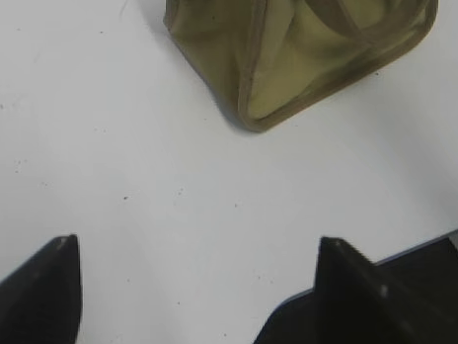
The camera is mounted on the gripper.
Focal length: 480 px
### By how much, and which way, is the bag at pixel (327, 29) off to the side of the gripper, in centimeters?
10.4 cm to the right or so.

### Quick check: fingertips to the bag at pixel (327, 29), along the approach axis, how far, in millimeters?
Close to 283 mm.

